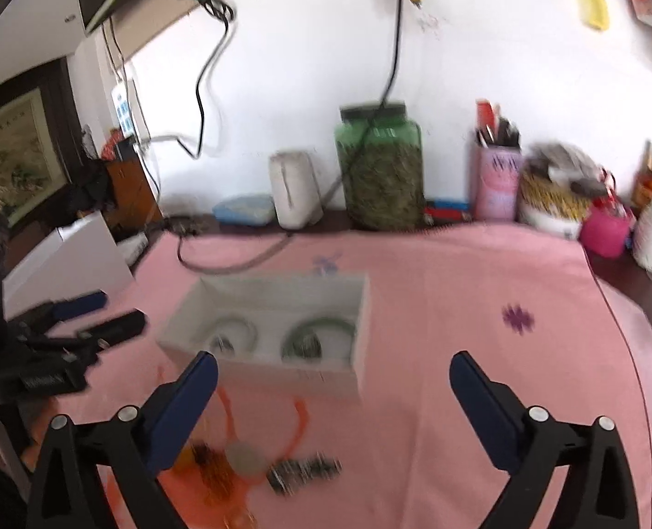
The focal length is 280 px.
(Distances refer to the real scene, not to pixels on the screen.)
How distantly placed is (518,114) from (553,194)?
12.6 centimetres

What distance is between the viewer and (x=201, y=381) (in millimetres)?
93

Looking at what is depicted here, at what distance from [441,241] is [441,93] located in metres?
0.21

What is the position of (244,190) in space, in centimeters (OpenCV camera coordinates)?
(-16.0, -14.7, 52.8)

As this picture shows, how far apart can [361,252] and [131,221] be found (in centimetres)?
238.0

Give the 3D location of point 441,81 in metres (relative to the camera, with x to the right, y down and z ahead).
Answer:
(0.152, -0.247, 0.298)

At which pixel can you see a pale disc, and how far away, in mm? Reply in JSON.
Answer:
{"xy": [245, 460], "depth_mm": 164}

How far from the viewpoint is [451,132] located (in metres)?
0.34

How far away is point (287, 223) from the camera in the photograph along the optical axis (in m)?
0.44

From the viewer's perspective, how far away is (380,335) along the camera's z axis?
0.24m

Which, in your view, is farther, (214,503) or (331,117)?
(331,117)

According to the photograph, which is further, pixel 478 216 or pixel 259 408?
pixel 478 216

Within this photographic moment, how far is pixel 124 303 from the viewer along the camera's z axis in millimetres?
359

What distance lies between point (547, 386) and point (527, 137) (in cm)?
32.1

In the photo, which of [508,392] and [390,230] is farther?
[390,230]

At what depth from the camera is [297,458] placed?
162 millimetres

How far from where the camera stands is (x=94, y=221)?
33.3 cm

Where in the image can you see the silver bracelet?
[303, 474]

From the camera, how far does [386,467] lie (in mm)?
147
